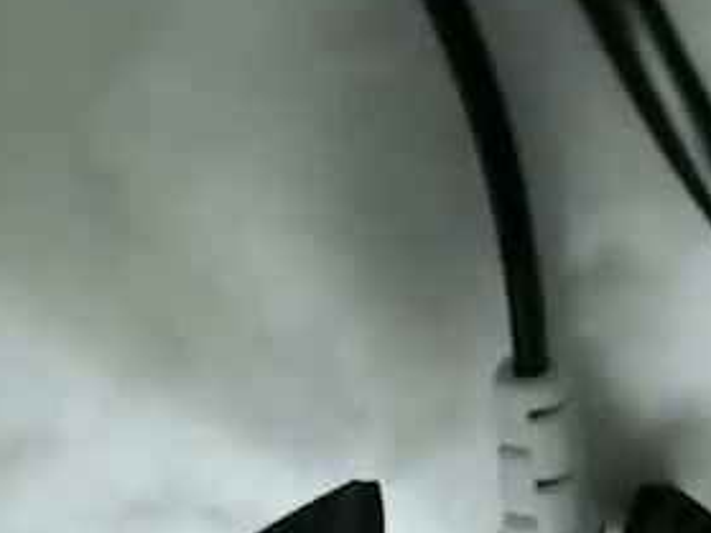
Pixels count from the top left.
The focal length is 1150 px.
<question>Could you estimate how far the point at (x=314, y=225) is from the camera? Measure in cm. Number only.</question>
<answer>11.5</answer>
<question>Estimate the real-world distance between the point at (x=314, y=225) and the point at (x=87, y=95). Measure in cm. Number only.</question>
<answer>2.4</answer>
<question>Estimate how far from the lens the point at (x=559, y=373) is. Measure in cm. Number only.</question>
<answer>11.0</answer>
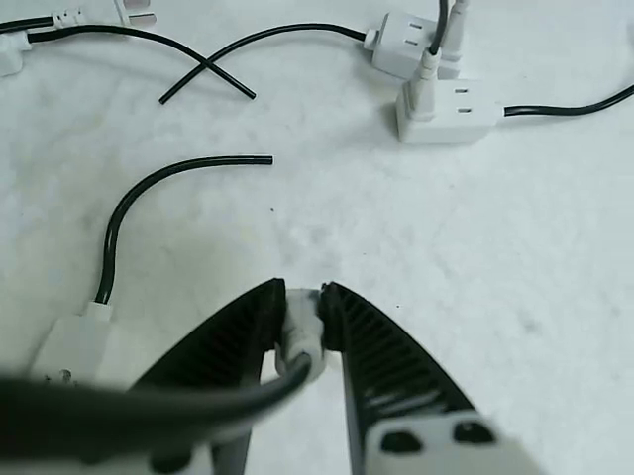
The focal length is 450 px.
<question>Could you estimate how far the white plug at pixel (x=300, y=331) is from the camera? Measure in cm. Number only.</question>
<answer>12.1</answer>
<question>Estimate the real-world distance between the point at (x=102, y=178) and the white plug at pixel (x=300, y=331). Measure in cm. Number only.</question>
<answer>16.3</answer>
<question>Estimate how far from the lens the point at (x=526, y=152) is. Measure in cm. Number only.</question>
<answer>25.0</answer>
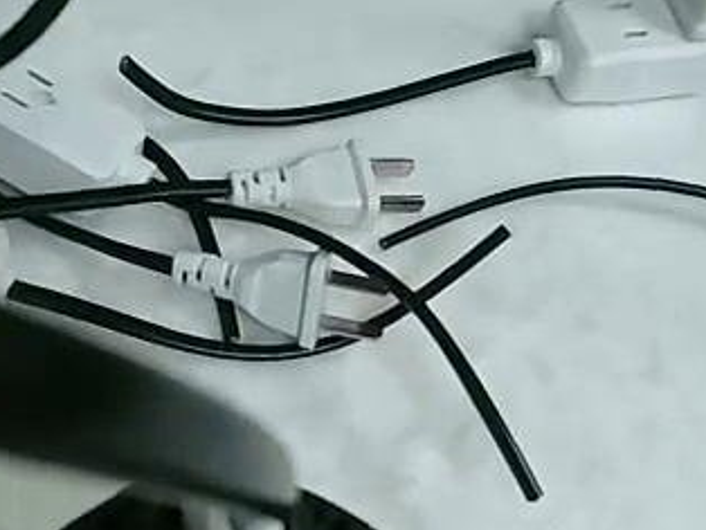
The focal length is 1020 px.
<question>Could you estimate how far the point at (x=28, y=86) is from the camera? Measure in cm. Number only.</question>
<answer>27.3</answer>
<question>Estimate the real-world distance between the point at (x=480, y=68) and the point at (x=37, y=106). Measure in cm. Number only.</question>
<answer>13.0</answer>
<question>Estimate how far from the lens the point at (x=401, y=270) is. Measure in cm. Number only.</question>
<answer>27.5</answer>
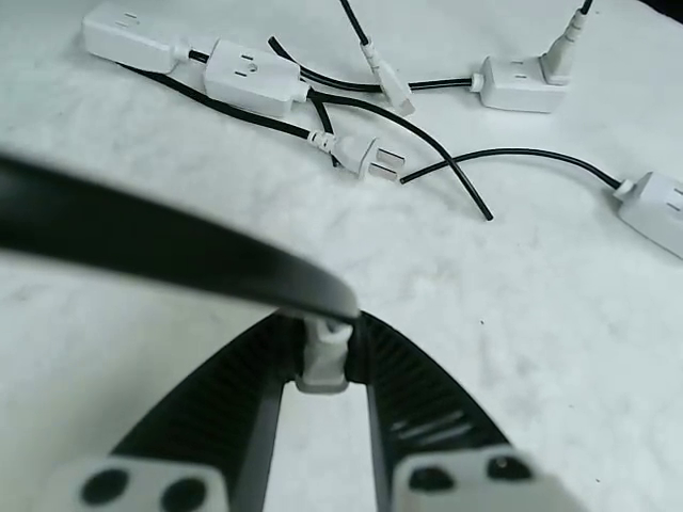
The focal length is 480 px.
<question>Could you estimate how far the white plug at pixel (x=323, y=365) is from the camera? Measure in cm. Number only.</question>
<answer>12.1</answer>
<question>Estimate the real-world distance between the point at (x=374, y=126) and the white plug at pixel (x=323, y=365). Measure in cm. Number only.</question>
<answer>19.8</answer>
<question>Estimate how far from the lens the point at (x=454, y=89) is. Measure in cm. Number only.</question>
<answer>30.8</answer>
